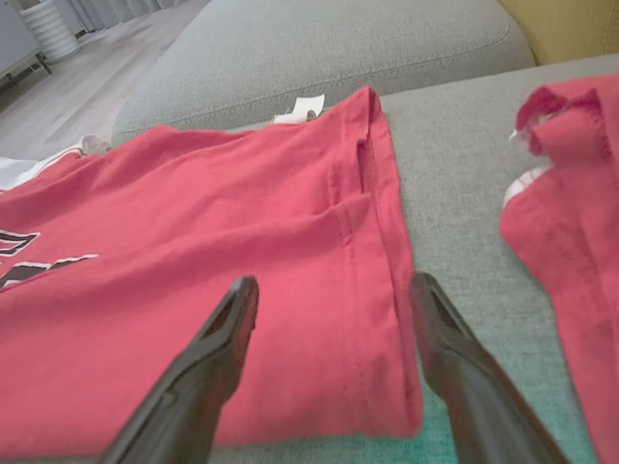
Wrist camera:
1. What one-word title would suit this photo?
Laundry
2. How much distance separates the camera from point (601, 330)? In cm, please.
9.8
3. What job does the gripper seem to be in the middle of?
Folding or handling clothes
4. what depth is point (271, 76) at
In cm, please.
45.6
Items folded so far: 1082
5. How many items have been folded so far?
1082 items
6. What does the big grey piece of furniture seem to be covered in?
It seems to be covered in a woven fabric.
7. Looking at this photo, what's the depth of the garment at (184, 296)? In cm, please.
15.7
